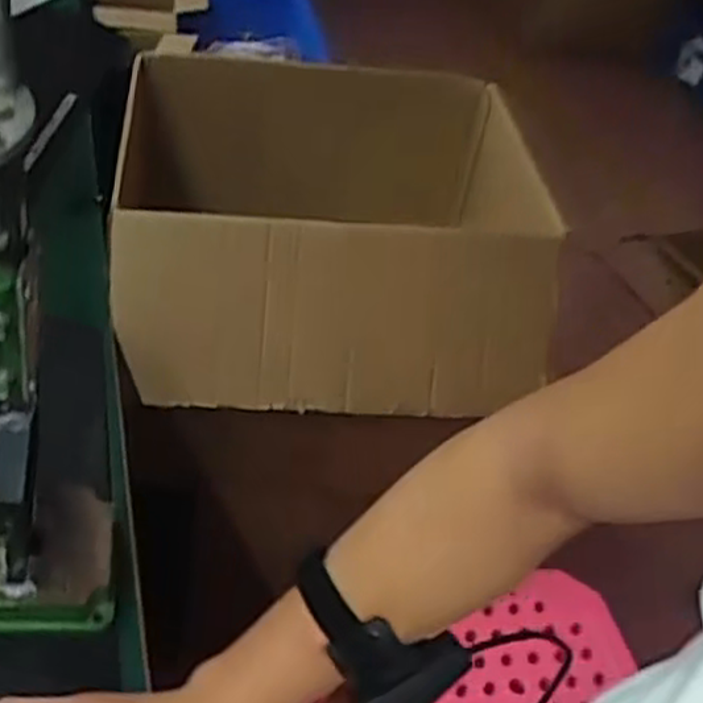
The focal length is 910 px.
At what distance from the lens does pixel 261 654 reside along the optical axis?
1.569ft

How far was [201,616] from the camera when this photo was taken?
42.81 inches

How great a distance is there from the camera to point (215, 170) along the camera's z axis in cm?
138.3

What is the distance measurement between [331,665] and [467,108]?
1085 millimetres

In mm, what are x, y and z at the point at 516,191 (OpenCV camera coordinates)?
(290, -285, 1702)

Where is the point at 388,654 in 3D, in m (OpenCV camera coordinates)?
(0.018, 0.157, 0.475)

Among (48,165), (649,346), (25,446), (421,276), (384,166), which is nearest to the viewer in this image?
(649,346)

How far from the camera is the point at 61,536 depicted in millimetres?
672

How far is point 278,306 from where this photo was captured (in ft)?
3.01

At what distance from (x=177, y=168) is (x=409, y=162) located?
375 mm

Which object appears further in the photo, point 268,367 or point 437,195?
point 437,195

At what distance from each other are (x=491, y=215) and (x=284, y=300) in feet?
2.91

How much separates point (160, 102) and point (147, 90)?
2.8cm

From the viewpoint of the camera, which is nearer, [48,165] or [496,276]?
[496,276]

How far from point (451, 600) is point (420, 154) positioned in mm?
1109

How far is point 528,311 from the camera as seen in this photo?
37.83 inches

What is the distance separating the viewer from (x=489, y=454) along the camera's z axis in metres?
0.45

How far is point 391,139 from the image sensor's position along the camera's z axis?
1.42m

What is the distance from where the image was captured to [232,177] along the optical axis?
139.5 cm

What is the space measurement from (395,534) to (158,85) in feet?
3.00

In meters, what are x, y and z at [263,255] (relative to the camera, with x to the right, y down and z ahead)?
(-0.088, -0.095, 0.900)

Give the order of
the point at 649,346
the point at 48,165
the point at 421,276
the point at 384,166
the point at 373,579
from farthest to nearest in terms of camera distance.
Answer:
the point at 384,166 → the point at 48,165 → the point at 421,276 → the point at 373,579 → the point at 649,346

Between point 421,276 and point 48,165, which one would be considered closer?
point 421,276
